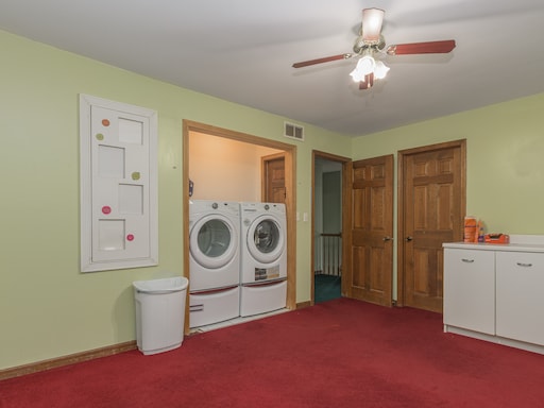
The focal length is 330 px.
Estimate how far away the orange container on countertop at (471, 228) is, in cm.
331.1
